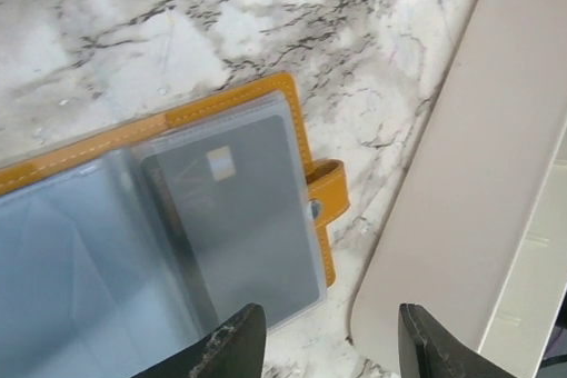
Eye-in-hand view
* **range to the card holder at (66,265) from gripper tips:** 8 centimeters.
